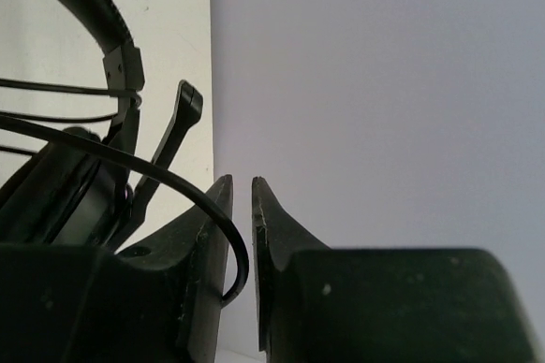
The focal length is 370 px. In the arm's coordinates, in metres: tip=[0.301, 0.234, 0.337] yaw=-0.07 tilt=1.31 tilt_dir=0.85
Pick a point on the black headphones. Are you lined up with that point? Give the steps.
Black headphones: pixel (70, 196)
Where the gripper would land if lowered straight down: (115, 176)
Offset right in the picture: about -0.024 m
Offset up in the picture: about -0.007 m
Picture right, in the arm's axes = (cos(yaw), sin(yaw)) = (cos(-0.07), sin(-0.07)) = (0.998, -0.070)
Picture up, in the arm's axes = (-sin(yaw), cos(yaw)) = (0.070, 0.998)
Move = offset right * picture right + offset up * picture up = -0.024 * (0.998, -0.070) + (-0.007) * (0.070, 0.998) = (-0.024, -0.005) m
Goal = tip + move = (0.301, 0.234) + (-0.024, -0.005) = (0.277, 0.229) m
Distance to move = sqrt((-0.024)^2 + (-0.005)^2) = 0.025 m
Lined up (within 0.02 m)? 0.025 >= 0.02, so no
